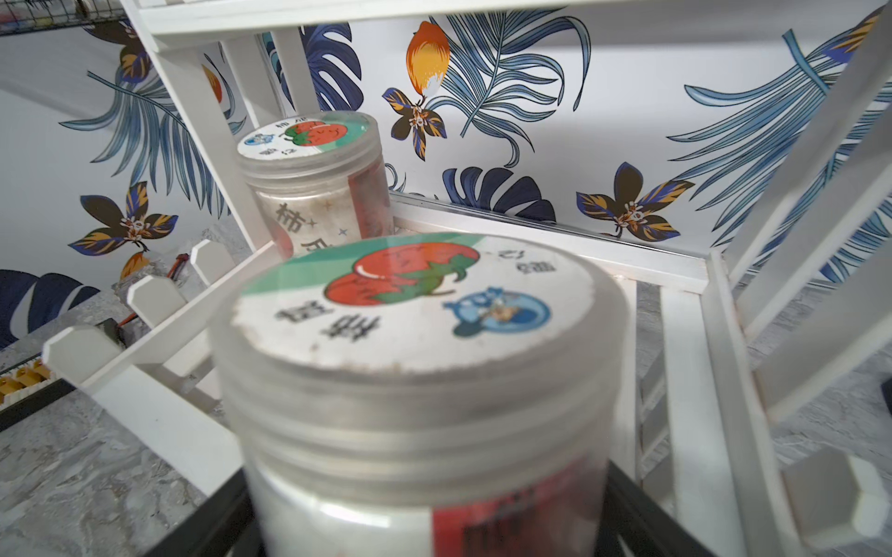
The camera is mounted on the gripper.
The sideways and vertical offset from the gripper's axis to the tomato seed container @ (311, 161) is 6.3 cm left and 6.4 cm up.
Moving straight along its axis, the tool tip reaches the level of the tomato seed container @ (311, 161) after 10.2 cm.
